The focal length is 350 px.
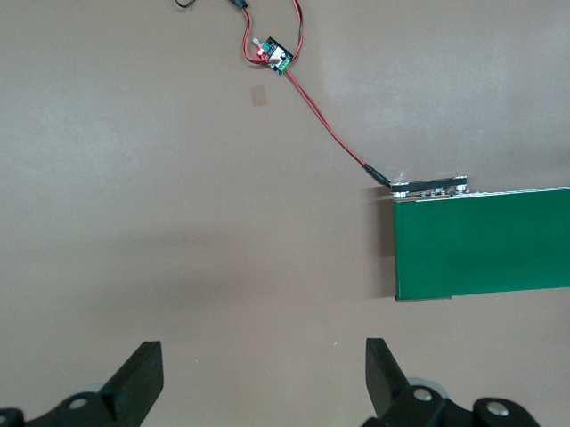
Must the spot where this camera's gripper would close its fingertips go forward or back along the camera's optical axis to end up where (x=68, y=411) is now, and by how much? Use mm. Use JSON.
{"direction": "back", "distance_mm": 65}

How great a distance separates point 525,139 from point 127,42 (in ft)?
2.12

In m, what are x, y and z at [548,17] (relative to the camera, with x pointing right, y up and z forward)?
(0.390, 0.300, 0.515)

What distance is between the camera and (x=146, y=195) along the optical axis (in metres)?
0.57

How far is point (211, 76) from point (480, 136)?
1.430 ft

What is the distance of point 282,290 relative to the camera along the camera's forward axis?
592 mm

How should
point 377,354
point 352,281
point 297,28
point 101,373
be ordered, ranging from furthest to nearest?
1. point 101,373
2. point 352,281
3. point 297,28
4. point 377,354

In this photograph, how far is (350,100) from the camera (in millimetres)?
541

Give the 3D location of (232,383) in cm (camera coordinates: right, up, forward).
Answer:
(-10.1, -30.2, 62.2)

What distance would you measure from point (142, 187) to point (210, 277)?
0.620 feet

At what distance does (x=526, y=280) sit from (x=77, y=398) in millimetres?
578

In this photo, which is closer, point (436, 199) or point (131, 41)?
point (436, 199)

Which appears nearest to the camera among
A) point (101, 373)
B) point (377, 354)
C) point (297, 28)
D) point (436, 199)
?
point (377, 354)

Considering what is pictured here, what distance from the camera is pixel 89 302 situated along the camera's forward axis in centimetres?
60.4

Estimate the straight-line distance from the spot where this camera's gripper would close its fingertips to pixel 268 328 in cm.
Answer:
46.0

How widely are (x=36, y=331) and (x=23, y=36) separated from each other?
49.6cm

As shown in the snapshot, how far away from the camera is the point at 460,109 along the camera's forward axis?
1.767ft

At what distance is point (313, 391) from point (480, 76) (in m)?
0.60

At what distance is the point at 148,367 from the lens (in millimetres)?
136

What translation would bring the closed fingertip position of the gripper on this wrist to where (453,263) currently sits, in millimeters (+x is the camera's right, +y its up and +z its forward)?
(254, -6, 340)

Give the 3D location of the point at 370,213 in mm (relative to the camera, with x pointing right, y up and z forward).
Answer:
(135, 7, 568)

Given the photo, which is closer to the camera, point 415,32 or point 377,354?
point 377,354

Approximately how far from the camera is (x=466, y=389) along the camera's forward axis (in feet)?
2.01

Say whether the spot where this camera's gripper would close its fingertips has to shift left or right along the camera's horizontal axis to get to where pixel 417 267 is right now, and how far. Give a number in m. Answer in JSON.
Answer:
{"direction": "right", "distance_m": 0.201}

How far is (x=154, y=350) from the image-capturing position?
0.14 m

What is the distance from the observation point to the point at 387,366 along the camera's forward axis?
0.12 m

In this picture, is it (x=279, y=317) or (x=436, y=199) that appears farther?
(x=279, y=317)
